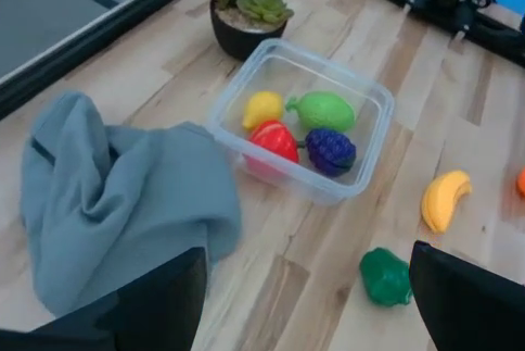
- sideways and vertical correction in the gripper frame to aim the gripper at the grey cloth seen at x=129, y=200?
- The in-plane displacement from the gripper axis to the grey cloth seen at x=129, y=200 amounts to 4.9 inches to the left and 1.6 inches down.
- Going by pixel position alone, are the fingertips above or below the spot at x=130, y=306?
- In the picture, the fingertips are above the spot at x=130, y=306.
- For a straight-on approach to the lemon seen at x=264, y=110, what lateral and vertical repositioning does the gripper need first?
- Needs 0.9 inches to the left and 0.6 inches up to point at the lemon seen at x=264, y=110.
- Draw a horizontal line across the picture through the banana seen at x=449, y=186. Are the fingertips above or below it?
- The fingertips appear below the banana seen at x=449, y=186 in the picture.
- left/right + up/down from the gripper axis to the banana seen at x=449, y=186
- To line the gripper up with the banana seen at x=449, y=186 in its own frame, it should move 7.6 inches to the right and 2.7 inches down.
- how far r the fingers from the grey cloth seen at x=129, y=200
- It's 8.2 inches.
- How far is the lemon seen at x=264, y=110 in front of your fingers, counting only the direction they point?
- Approx. 12.1 inches.
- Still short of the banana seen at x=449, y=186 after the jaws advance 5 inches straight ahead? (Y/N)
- Y
